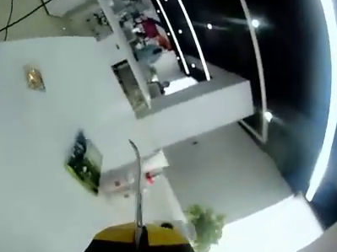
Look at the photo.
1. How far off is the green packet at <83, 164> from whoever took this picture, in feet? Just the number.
1.3
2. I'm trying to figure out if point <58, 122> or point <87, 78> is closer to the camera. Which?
point <58, 122>
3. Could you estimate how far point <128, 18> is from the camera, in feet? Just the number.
14.7
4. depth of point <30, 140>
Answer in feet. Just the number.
0.8
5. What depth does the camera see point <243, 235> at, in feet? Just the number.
6.8
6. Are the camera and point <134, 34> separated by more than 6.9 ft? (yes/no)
Yes
